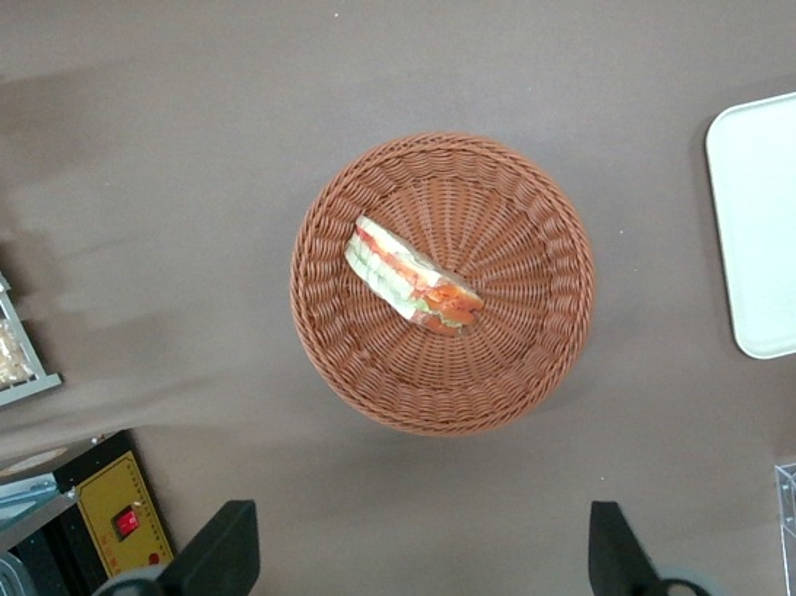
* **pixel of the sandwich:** [414, 277]
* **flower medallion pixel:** no flower medallion visible
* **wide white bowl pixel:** no wide white bowl in this image
